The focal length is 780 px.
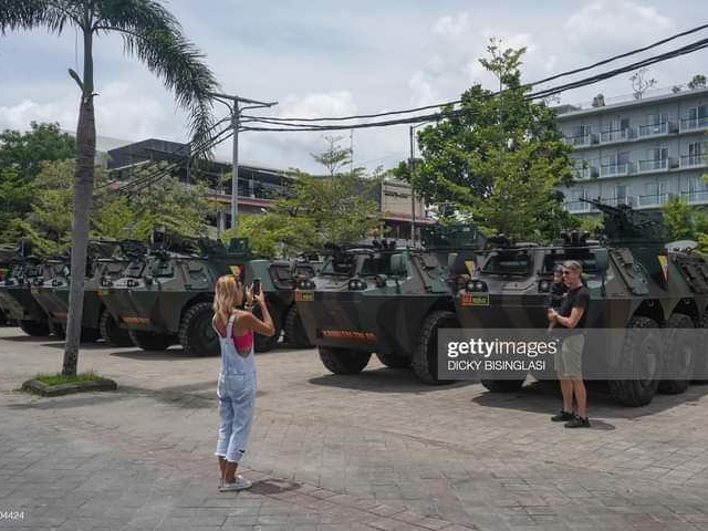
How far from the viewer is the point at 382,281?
1060 cm

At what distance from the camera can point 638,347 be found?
8.75 metres

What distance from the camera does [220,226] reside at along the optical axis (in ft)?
112

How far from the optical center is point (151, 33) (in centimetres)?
1086

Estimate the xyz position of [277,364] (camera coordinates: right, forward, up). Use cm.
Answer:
(-133, 1339, -171)

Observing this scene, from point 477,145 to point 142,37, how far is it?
15565mm

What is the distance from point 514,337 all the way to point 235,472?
182 inches

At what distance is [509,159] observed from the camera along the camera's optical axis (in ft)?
71.3

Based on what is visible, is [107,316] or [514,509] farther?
[107,316]

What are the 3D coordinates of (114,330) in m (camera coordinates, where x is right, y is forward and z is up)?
(-5.01, 16.28, -1.35)

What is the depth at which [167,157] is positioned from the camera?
120 feet

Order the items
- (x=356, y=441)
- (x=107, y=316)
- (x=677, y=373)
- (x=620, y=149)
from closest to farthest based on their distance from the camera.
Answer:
(x=356, y=441) < (x=677, y=373) < (x=107, y=316) < (x=620, y=149)

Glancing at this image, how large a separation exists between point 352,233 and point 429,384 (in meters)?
16.9

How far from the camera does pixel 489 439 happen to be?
24.0 feet

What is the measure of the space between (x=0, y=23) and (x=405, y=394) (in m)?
7.28

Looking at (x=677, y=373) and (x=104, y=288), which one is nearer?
(x=677, y=373)

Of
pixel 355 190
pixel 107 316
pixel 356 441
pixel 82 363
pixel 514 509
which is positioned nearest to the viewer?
pixel 514 509

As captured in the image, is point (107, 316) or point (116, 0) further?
point (107, 316)

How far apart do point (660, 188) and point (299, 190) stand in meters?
27.6

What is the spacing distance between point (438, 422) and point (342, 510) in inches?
130

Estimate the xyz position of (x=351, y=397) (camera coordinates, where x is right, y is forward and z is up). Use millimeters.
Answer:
(-35, 9899, -1686)

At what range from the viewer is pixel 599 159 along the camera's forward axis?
162 feet

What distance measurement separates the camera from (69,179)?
30.8m
